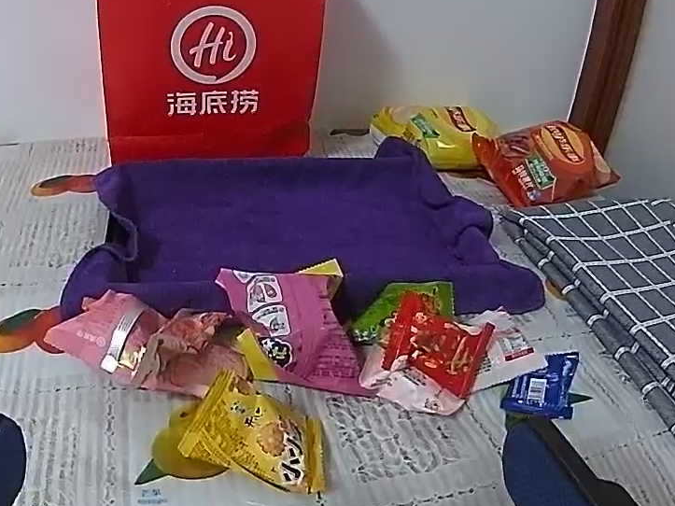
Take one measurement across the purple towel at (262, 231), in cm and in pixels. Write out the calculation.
True size ≈ 34.9 cm
Edges: (107, 237), (491, 223)
Apparent size = sqrt((491 - 107)^2 + (237 - 223)^2) = 384 px
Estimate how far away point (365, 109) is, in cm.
76.0
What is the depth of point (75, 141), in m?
0.699
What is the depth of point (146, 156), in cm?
62.0
